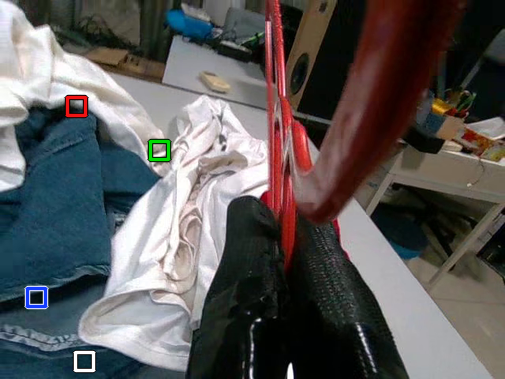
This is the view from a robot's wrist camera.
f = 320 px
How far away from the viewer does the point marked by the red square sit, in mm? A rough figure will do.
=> 321 millimetres, roughly.
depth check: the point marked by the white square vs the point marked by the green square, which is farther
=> The point marked by the green square is deeper.
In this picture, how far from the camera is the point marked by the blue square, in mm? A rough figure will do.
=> It's 204 millimetres away.
